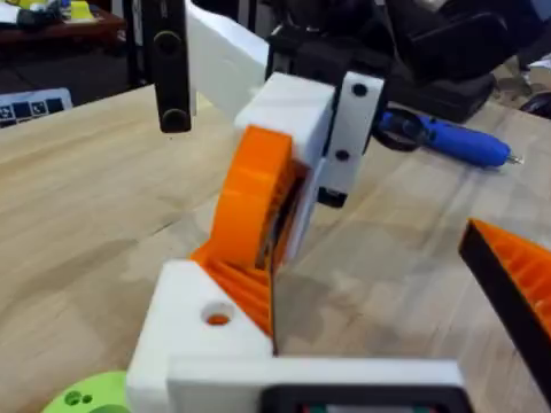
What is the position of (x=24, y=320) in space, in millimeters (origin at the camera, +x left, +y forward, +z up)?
(199, 328, -91)

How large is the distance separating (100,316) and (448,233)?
378 millimetres

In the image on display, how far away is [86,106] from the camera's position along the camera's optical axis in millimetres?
659

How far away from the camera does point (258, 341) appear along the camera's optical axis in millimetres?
105

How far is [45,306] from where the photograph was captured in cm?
34.1

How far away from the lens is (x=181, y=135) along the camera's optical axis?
2.005 ft

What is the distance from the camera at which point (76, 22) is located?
4.558ft

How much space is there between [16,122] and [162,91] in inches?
53.70

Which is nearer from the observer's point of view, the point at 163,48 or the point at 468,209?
the point at 163,48

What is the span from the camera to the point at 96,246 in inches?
15.99

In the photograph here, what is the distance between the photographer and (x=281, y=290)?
15.15 inches

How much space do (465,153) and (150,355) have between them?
0.622 meters

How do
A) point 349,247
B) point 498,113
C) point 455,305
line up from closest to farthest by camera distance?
point 455,305
point 349,247
point 498,113

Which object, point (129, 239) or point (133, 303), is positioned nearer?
point (133, 303)

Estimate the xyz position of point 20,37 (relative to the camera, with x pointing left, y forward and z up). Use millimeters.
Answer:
(771, 1256, 511)

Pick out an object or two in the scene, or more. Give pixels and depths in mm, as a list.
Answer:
- white holder (193, 337): 105 mm

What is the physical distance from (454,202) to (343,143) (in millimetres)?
379

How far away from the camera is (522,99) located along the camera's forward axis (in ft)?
4.913
